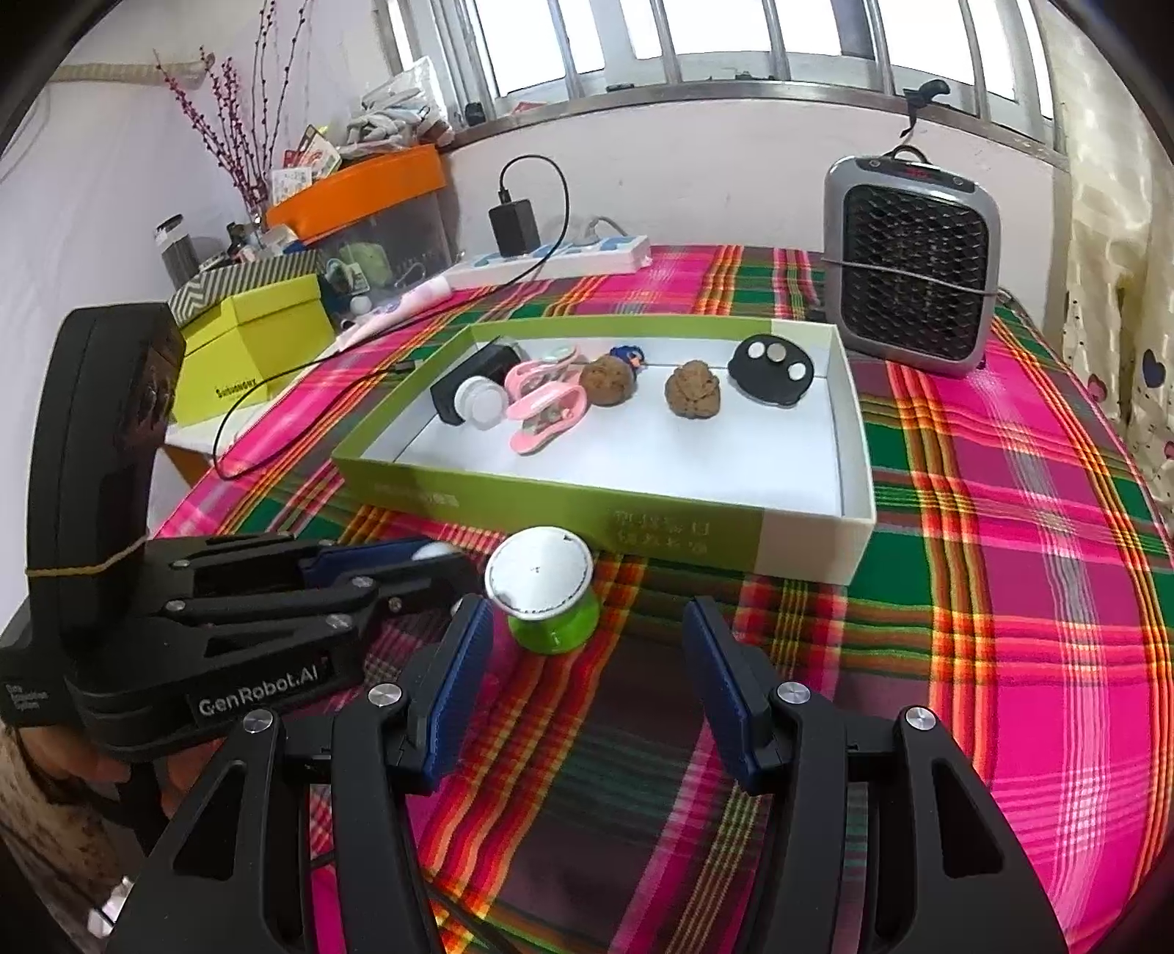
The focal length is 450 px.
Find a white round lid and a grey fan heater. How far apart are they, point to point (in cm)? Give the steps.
White round lid: pixel (540, 571), depth ≈ 13.7 cm
Grey fan heater: pixel (910, 233), depth ≈ 17.1 cm
Offset across the image ≈ 25.9 cm
Depth offset = 17.1 - 13.7 = 3.4 cm
Total distance = √(offset across the image² + depth offset²) = √(25.9² + 3.4²) = 26.1 cm
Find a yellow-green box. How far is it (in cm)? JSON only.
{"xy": [258, 332], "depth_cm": 37.5}
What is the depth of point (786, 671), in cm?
12.6
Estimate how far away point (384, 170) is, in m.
0.436
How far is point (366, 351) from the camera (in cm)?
41.6
